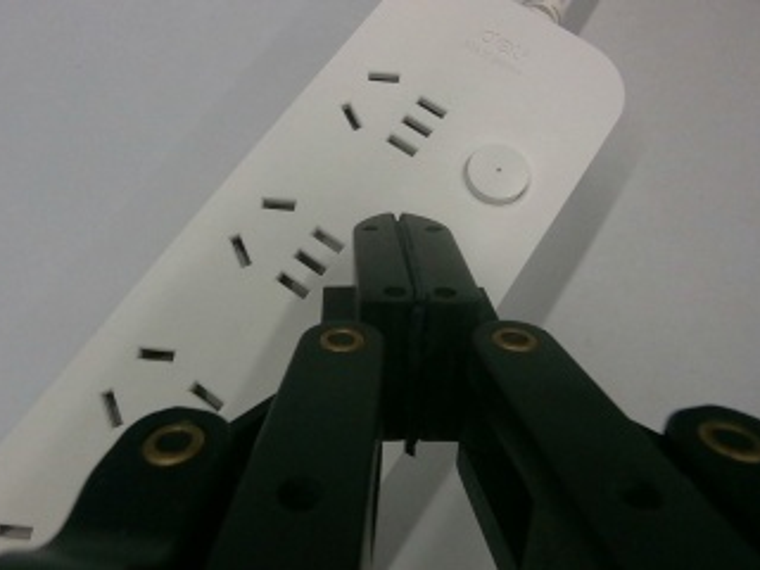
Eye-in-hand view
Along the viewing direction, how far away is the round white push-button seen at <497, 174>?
11.9 centimeters.
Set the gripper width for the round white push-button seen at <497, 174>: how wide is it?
1.4 centimeters.
